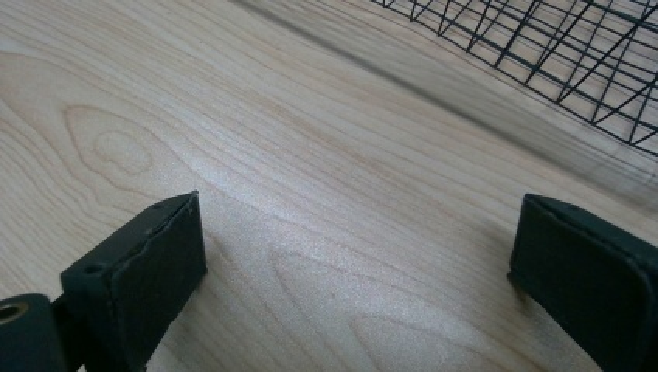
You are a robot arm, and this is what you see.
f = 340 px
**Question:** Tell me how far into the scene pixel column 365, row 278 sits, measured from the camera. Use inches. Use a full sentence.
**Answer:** From the lens, pixel column 365, row 278 is about 3.8 inches away.

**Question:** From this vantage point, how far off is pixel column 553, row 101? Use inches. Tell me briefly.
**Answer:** Pixel column 553, row 101 sits 4.9 inches from the camera.

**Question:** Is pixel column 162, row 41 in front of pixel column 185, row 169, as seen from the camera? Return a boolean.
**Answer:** false

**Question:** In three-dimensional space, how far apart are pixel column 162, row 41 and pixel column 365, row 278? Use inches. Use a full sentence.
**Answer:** The distance from pixel column 162, row 41 to pixel column 365, row 278 is 5.0 inches.

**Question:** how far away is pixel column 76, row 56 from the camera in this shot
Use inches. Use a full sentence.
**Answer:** From the look of it, pixel column 76, row 56 is 5.4 inches from the camera.

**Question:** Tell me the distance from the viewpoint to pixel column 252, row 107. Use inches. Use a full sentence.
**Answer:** Relative to the camera, pixel column 252, row 107 sits at a depth of 4.9 inches.

